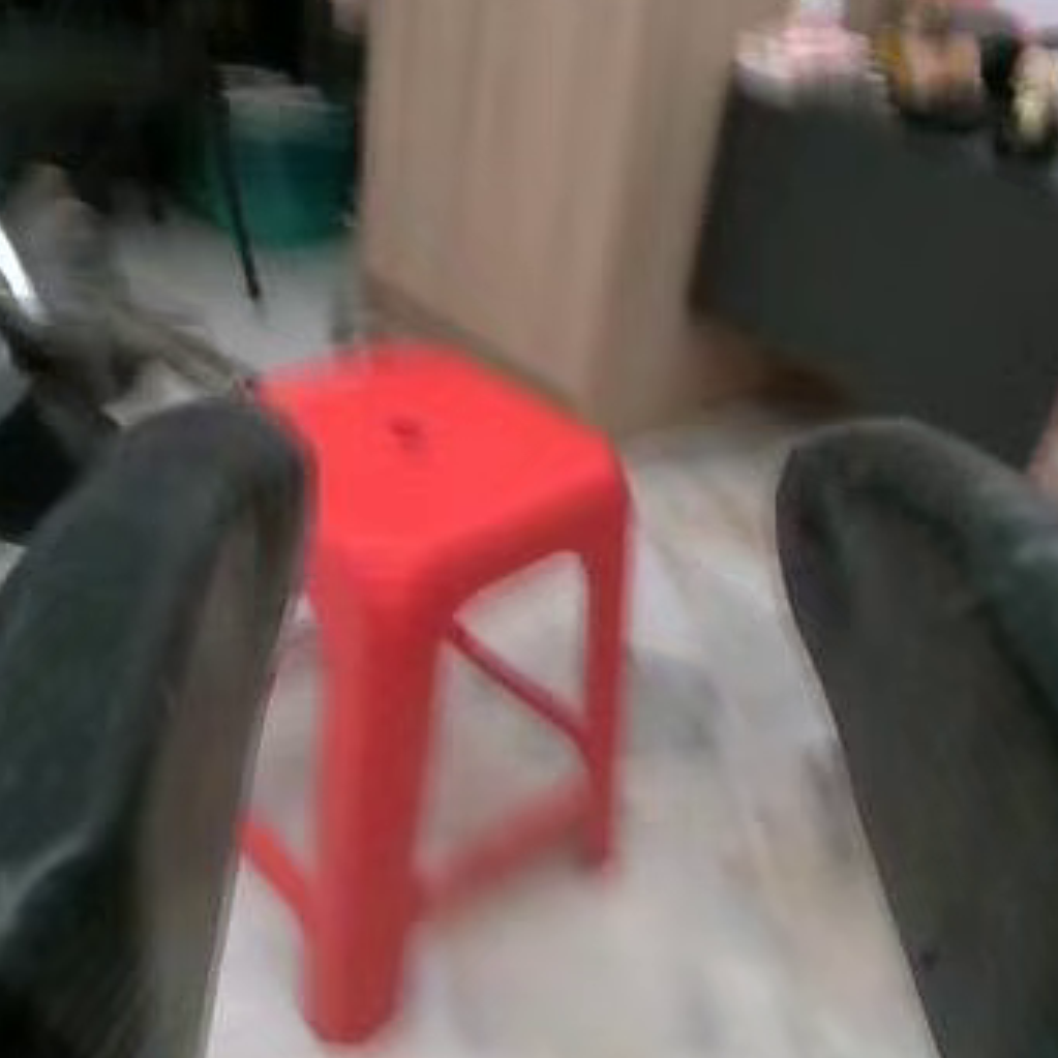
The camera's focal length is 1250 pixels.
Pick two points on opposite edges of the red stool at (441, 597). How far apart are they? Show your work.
Real span ≈ 44.1 cm
Opposite edges: (424, 915), (455, 358)
Span in the image = √((455 - 424)² + (915 - 358)²) = 558 px
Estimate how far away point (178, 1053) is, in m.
0.068
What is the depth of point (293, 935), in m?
1.036
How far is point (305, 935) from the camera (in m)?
0.938
